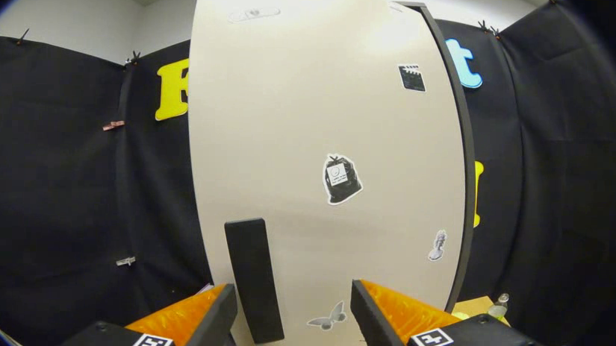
From the lens, pixel x=107, y=74 is about 83.5 cm away.
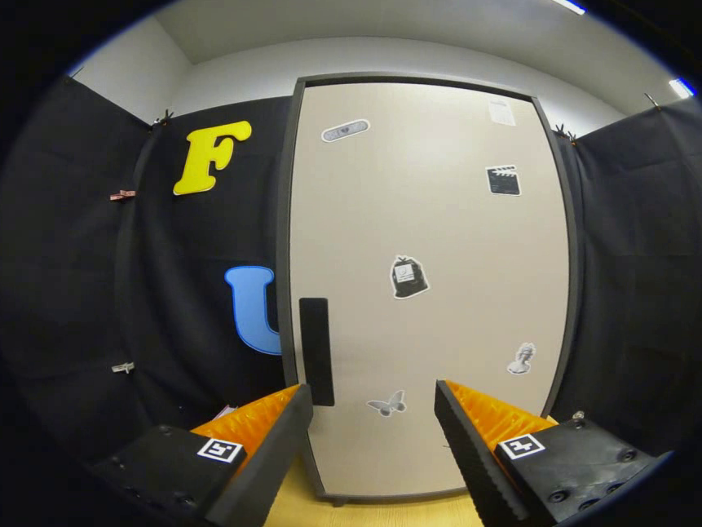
From the lens, the clapperboard @ x=503, y=180 is about 28.5 cm away.
